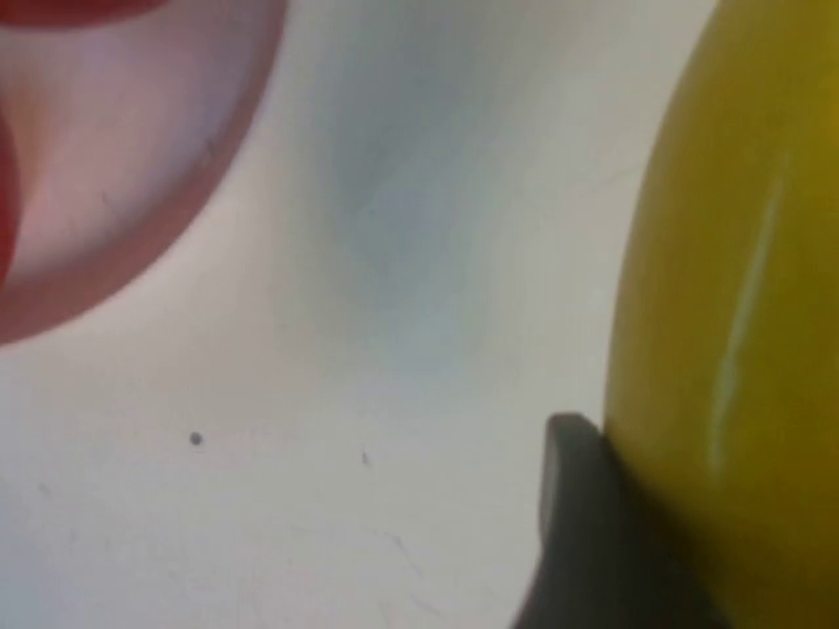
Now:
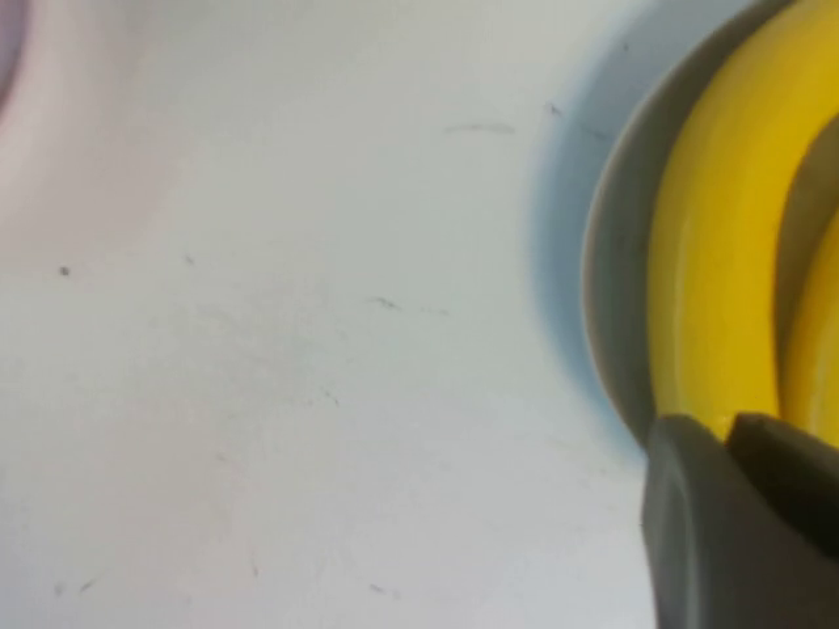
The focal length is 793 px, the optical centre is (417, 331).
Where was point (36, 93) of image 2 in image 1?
[252, 197]
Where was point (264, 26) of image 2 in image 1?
[593, 188]
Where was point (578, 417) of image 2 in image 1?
out of view
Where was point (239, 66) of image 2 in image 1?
[542, 231]
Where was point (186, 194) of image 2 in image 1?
[416, 376]
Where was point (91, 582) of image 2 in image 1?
out of view
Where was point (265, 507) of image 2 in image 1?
out of view
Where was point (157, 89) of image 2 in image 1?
[418, 232]
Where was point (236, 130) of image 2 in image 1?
[511, 312]
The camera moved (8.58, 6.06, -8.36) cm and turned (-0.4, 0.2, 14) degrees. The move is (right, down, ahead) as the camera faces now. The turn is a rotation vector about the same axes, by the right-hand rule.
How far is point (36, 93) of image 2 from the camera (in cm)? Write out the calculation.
In image 1: (252, 197)
Lens distortion: small
With the camera's turn undone = (252, 197) rotated by (0.4, -0.2, -14) degrees = (221, 236)
Disparity in x = 221 − 36 = 185 px
Pixels from centre = 221 − 417 = -196 px
Depth = (focal length × move right − pixels from centre × move ahead) ÷ disparity = (793 × 8.58 − (-196) × (-8.36)) ÷ 185 = (6803.94 − 1638.56) ÷ 185 = 5165.38 ÷ 185 = 27.9 cm
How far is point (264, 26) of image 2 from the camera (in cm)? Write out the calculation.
In image 1: (593, 188)
Lens distortion: small
With the camera's turn undone = (593, 188) rotated by (0.4, -0.2, -14) degrees = (550, 144)
Disparity in x = 550 − 264 = 286 px
Pixels from centre = 550 − 417 = 133 px
Depth = (focal length × move right − pixels from centre × move ahead) ÷ disparity = (793 × 8.58 − 133 × (-8.36)) ÷ 286 = (6803.94 − (-1111.88)) ÷ 286 = 7915.82 ÷ 286 = 27.7 cm
